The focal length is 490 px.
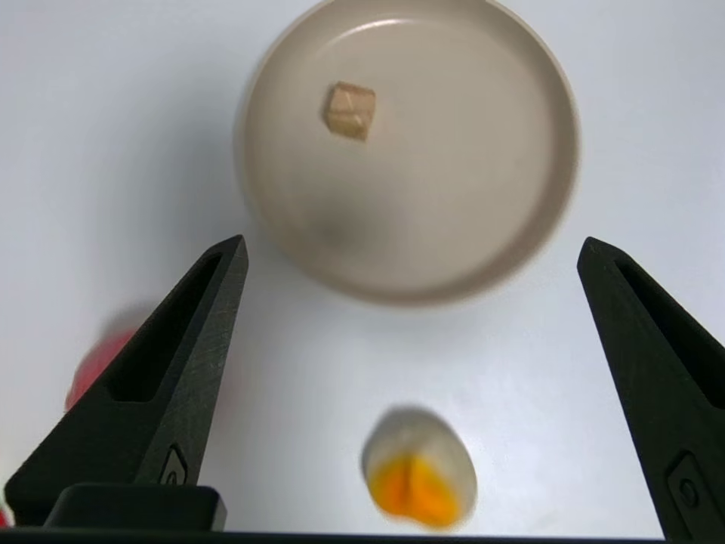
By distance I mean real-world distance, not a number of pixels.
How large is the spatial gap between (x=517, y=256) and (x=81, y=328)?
0.966 feet

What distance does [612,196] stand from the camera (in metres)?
0.344

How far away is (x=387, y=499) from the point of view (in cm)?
29.0

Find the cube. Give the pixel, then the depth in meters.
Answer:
(350, 112), 0.319 meters

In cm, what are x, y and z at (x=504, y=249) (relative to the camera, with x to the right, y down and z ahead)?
(9.6, -1.5, 33.2)

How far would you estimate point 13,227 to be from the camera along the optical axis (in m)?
0.337

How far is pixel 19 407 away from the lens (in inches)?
12.64

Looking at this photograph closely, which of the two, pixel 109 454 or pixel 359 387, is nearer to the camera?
pixel 109 454

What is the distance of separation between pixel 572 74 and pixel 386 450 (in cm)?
29.5

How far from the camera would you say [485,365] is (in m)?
0.328

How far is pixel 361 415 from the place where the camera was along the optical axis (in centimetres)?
32.3

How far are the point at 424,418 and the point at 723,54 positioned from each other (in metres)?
0.345

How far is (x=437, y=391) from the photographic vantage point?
325 millimetres

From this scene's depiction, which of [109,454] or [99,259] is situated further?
[99,259]

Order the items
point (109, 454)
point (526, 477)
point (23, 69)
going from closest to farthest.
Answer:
point (109, 454) → point (526, 477) → point (23, 69)

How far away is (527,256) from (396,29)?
0.184m

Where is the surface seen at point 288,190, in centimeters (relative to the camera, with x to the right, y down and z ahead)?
(-5.1, -5.5, 33.8)

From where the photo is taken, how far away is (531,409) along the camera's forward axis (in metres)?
0.324
